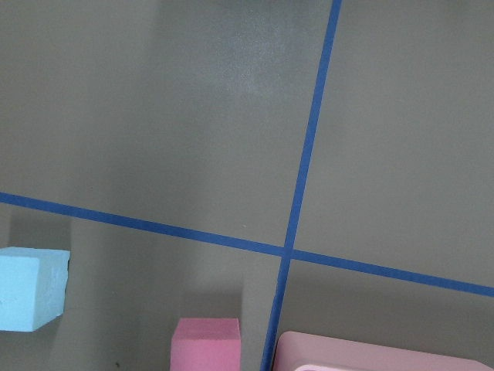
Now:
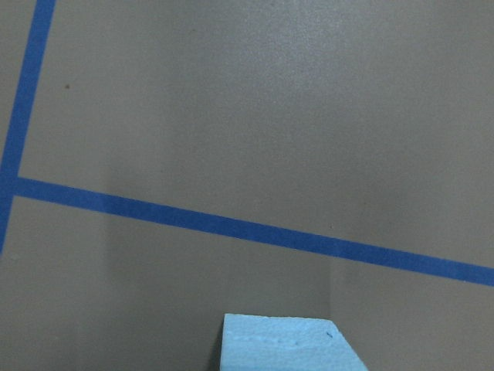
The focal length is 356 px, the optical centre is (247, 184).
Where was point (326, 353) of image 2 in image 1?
[34, 255]
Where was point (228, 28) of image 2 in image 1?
[20, 94]
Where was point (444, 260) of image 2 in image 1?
[137, 219]
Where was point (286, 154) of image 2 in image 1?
[50, 161]
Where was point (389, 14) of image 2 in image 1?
[110, 87]
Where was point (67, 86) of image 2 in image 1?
out of view
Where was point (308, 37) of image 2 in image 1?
[64, 99]
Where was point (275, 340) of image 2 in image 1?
[19, 253]
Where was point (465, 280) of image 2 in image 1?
[149, 230]
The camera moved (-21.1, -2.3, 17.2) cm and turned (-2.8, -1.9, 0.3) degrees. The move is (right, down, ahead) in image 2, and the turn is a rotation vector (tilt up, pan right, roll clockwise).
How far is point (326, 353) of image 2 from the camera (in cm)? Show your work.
In image 1: (34, 255)
Lens distortion: small
With the camera's turn undone = (34, 255) rotated by (2.8, 1.9, -0.3) degrees = (52, 237)
Disparity in x = 52 − 326 = -274 px
Pixels from centre = 52 − 247 = -195 px
Depth = (focal length × move right − pixels from centre × move ahead) / disparity = (356 × (-21.1) − (-195) × 17.2) / (-274) = (-7511.6 − (-3354)) / (-274) = -4157.6 / (-274) = 15.2 cm
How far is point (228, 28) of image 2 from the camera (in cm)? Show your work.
In image 1: (20, 94)
Lens distortion: small
With the camera's turn undone = (20, 94) rotated by (2.8, 1.9, -0.3) degrees = (33, 78)
Disparity in x = 33 − 228 = -195 px
Pixels from centre = 33 − 247 = -214 px
Depth = (focal length × move right − pixels from centre × move ahead) / disparity = (356 × (-21.1) − (-214) × 17.2) / (-195) = (-7511.6 − (-3680.8)) / (-195) = -3830.8 / (-195) = 19.6 cm
